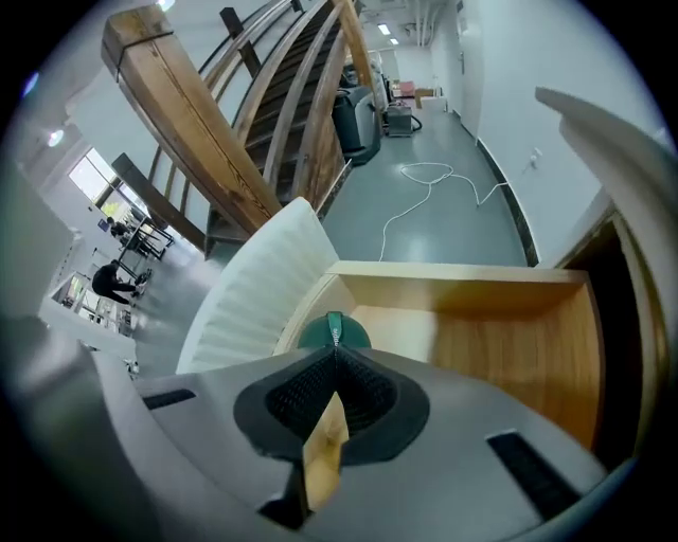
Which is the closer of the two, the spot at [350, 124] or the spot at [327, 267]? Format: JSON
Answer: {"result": "spot at [327, 267]"}
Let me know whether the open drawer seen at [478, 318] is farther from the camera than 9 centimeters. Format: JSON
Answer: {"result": true}
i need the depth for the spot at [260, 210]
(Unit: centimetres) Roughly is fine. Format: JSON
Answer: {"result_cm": 51}
